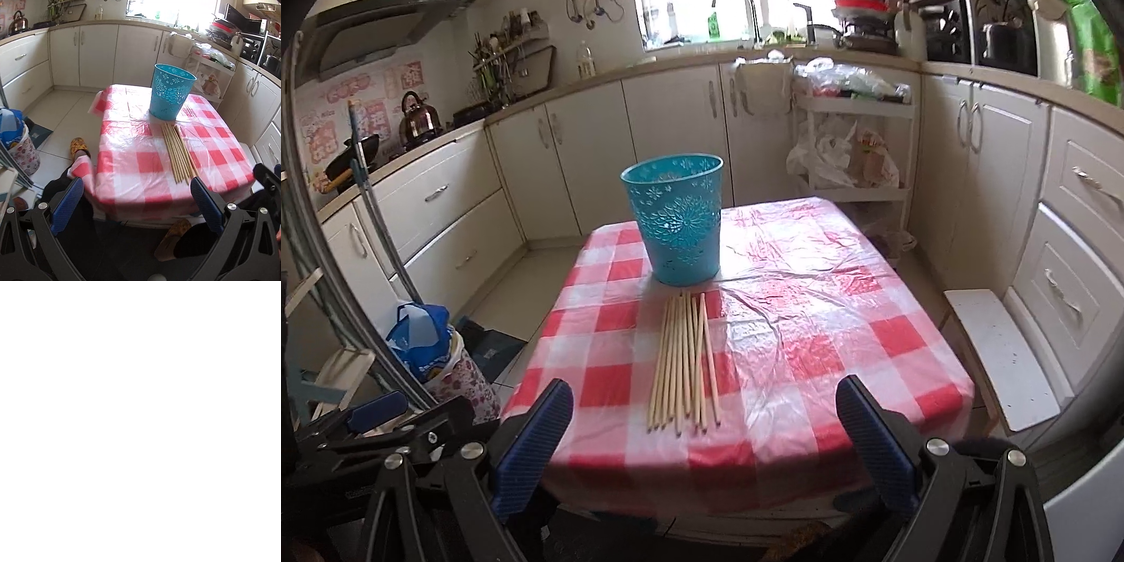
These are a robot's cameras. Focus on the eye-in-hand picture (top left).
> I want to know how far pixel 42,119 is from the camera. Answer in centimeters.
Looks like 93.3 cm.
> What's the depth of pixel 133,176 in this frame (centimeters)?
Its depth is about 26.6 cm.
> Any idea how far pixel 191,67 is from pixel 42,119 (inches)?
Approximately 51.9 in.
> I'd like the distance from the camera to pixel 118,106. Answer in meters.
Estimated at 0.436 m.
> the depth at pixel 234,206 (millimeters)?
Looks like 63 mm.
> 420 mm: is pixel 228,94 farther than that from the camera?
yes
